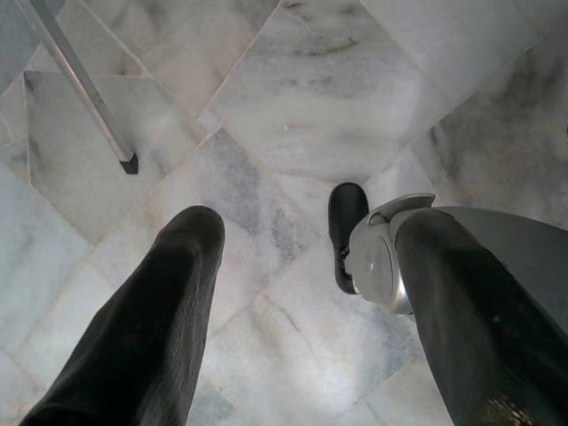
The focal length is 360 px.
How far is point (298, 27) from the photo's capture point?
0.573 m

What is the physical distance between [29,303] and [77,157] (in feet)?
0.945

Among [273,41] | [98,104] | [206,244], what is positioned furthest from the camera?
[273,41]

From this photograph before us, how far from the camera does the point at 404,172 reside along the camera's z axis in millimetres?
588

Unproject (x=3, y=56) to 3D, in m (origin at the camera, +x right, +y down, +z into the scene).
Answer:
(-0.455, -0.255, 0.565)

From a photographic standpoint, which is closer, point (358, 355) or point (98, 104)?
point (98, 104)

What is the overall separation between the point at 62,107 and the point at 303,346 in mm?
589

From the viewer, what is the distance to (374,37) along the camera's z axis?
570 mm

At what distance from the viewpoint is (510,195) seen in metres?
0.579

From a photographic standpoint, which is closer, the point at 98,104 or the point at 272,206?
the point at 98,104

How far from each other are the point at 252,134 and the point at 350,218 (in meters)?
0.215

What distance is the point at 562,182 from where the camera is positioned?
572 mm

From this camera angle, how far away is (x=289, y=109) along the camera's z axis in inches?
23.20

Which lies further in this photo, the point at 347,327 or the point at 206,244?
the point at 347,327

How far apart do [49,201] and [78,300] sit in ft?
0.615

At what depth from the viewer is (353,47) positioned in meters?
0.575

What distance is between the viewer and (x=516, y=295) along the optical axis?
2.54 inches

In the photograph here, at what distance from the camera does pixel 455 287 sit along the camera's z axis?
70 mm

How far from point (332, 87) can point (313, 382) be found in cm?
51.1

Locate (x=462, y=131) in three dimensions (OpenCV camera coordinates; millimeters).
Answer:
(294, -135, 577)

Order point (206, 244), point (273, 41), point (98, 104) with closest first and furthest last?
point (206, 244), point (98, 104), point (273, 41)

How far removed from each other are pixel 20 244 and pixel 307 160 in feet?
1.778

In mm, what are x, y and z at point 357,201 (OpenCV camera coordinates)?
(119, -19, 581)
